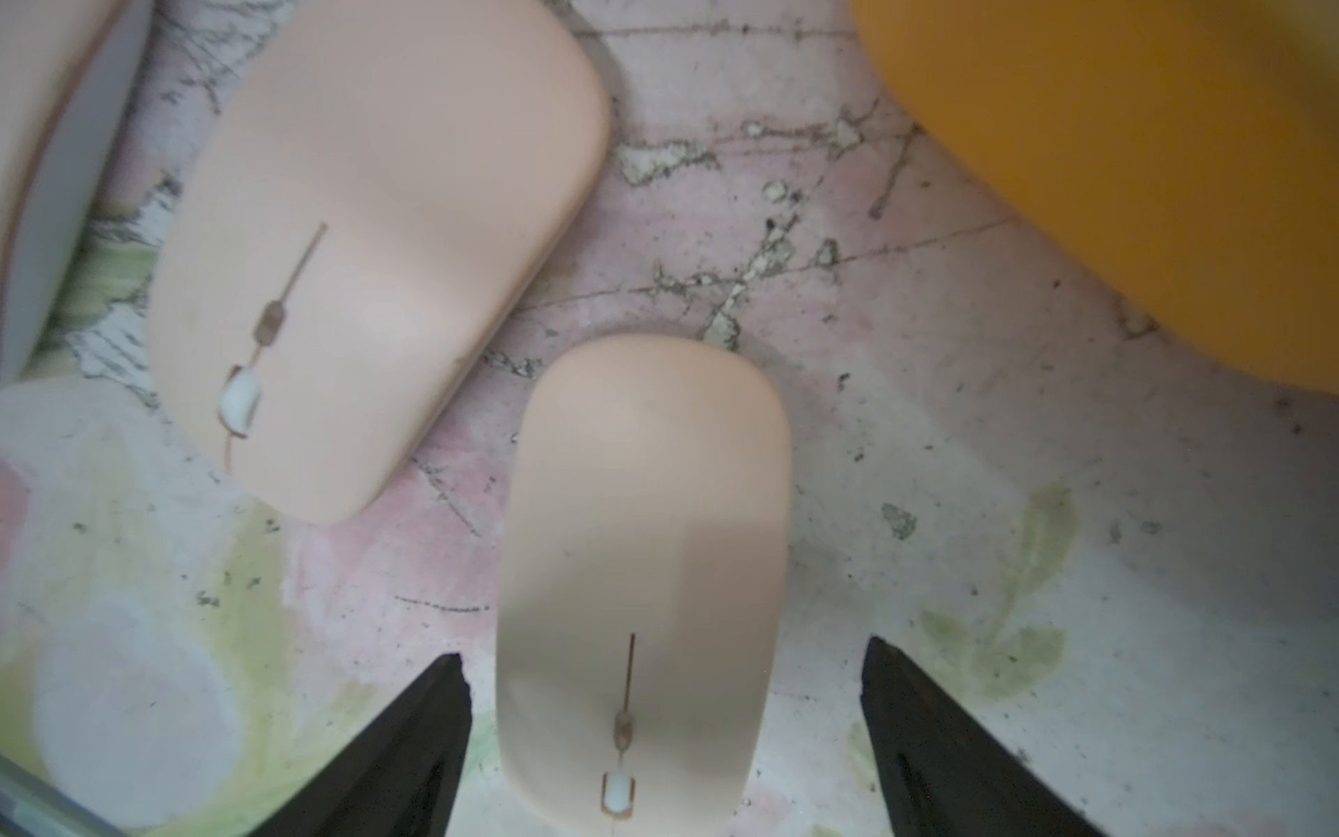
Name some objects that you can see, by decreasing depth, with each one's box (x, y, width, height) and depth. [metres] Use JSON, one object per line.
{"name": "beige computer mouse", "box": [496, 335, 296, 502], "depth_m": 0.088}
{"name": "beige computer mouse", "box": [146, 0, 464, 523], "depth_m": 0.079}

